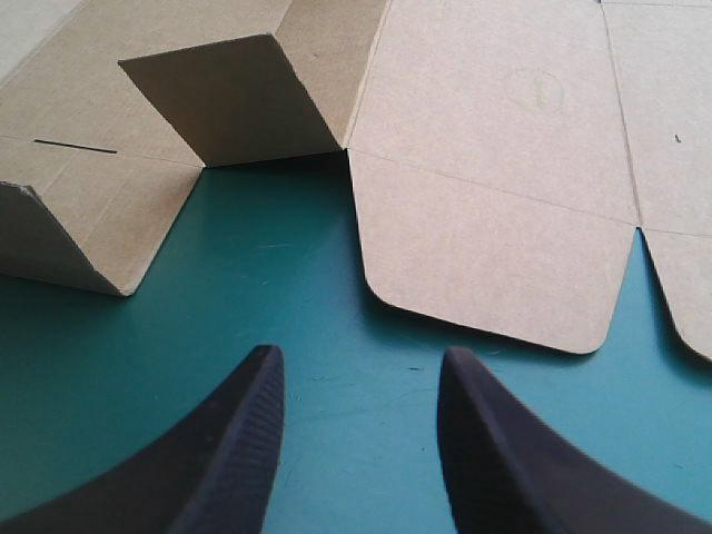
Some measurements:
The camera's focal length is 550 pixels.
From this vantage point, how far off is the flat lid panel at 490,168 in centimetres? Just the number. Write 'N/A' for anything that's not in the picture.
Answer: 33.9
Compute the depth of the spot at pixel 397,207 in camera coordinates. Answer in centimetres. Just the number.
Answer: 30.9
